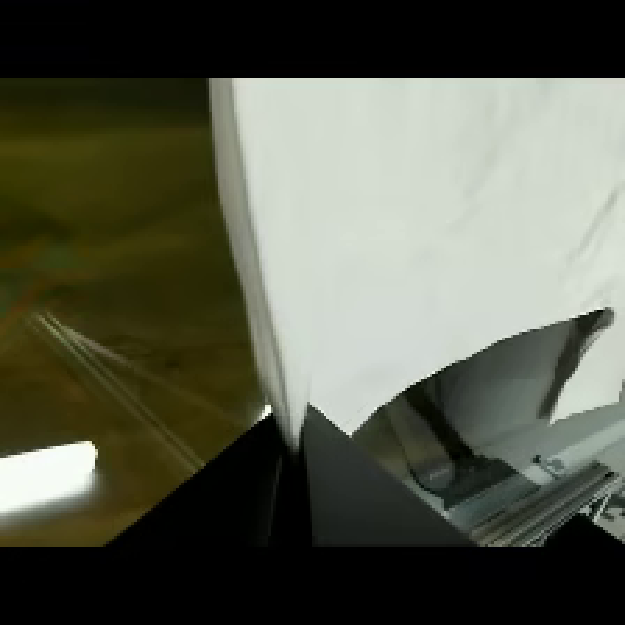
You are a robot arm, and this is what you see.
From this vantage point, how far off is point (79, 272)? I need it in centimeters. 21.3 cm
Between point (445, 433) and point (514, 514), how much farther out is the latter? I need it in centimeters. 18.4 cm
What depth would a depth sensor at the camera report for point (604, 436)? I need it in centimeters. 73.7 cm
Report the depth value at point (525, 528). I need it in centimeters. 67.0 cm
